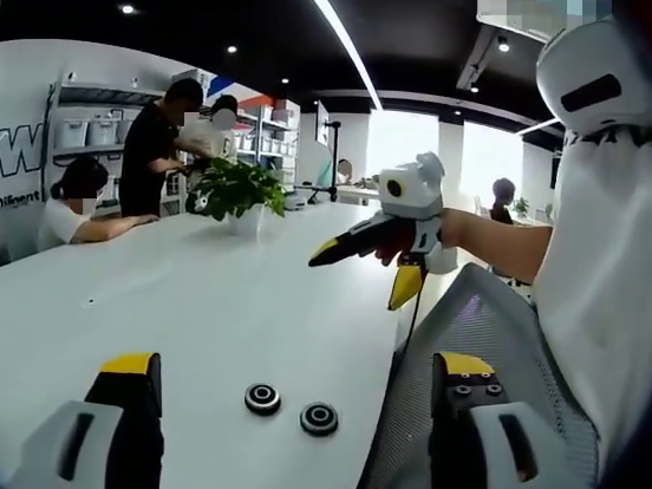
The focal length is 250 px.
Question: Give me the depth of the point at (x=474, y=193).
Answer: Depth: 492.8 cm.

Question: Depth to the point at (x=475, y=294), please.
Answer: 28.7 cm, roughly.

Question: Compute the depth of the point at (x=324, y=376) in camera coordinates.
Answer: About 31.9 cm.

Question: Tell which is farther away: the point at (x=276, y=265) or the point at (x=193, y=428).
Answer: The point at (x=276, y=265), it's more distant.

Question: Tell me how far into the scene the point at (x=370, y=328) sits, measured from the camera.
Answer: 44.0 cm or so.

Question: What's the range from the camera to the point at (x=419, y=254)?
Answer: Maybe 27.6 cm.

